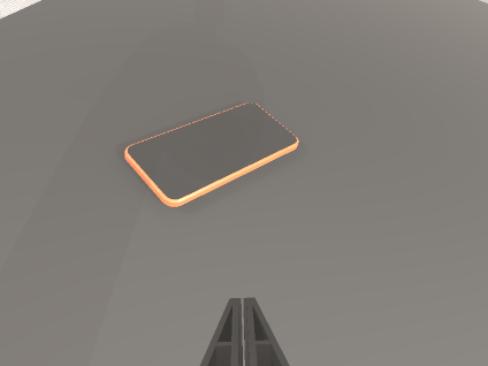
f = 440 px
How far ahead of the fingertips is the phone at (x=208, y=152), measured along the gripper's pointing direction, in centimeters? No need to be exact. 26 cm
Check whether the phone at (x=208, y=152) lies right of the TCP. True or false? false
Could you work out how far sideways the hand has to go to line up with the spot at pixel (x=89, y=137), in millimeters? left: 134 mm
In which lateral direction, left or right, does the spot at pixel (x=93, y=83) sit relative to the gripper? left
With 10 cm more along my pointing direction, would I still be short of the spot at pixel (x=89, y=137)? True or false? true
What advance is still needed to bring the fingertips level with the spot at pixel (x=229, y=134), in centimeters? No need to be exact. 29 cm
